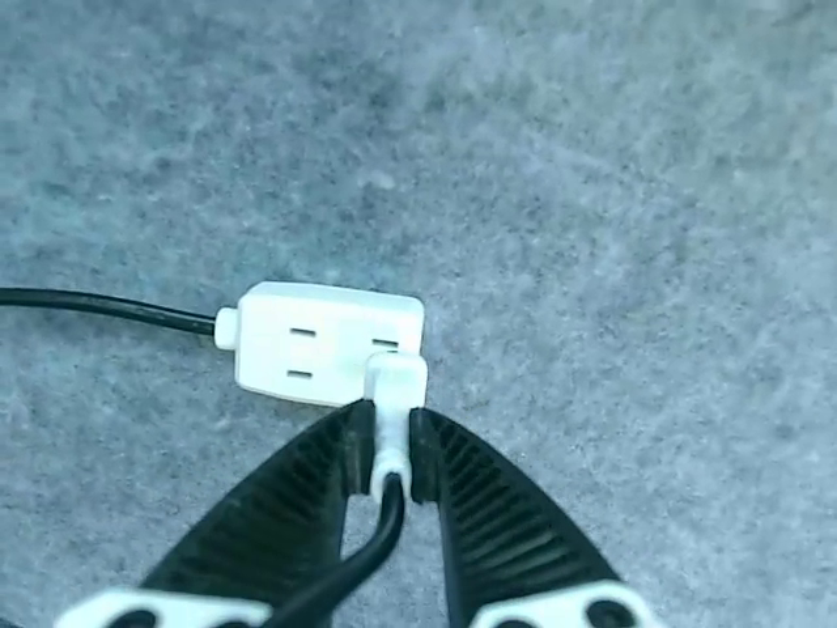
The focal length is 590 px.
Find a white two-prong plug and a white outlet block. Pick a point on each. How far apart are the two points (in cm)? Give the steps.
White two-prong plug: pixel (394, 380), depth ≈ 14.2 cm
White outlet block: pixel (315, 338), depth ≈ 15.2 cm
Difference across the image ≈ 2.3 cm
Depth difference = 15.2 − 14.2 = 1.0 cm
Straight-line distance = √(difference across the image² + depth difference²) = √(2.3² + 1.0²) = 2.5 cm
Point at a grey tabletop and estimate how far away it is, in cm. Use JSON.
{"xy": [628, 196], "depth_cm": 15.8}
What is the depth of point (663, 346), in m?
0.170
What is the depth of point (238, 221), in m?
0.164
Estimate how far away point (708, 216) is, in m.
0.159
